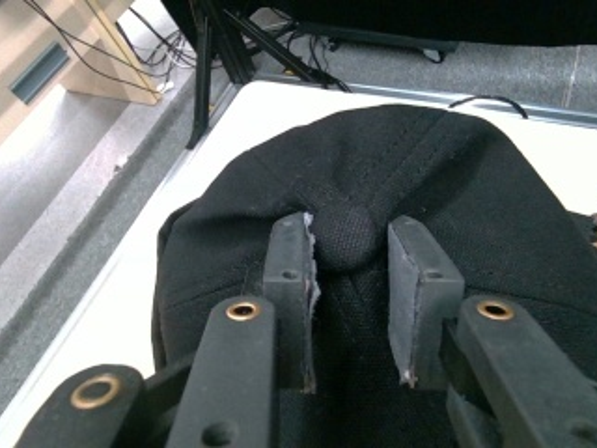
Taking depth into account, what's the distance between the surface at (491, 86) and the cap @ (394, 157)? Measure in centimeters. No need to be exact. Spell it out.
one hundred thirty-four centimetres
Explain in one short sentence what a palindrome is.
A palindrome is a word or phrase that reads the same forwards and backwards.
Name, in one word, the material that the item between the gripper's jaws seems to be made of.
Fabric
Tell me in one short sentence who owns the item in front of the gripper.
I can't tell from the photo who owns it.
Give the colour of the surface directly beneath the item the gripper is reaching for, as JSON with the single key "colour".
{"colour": "white"}
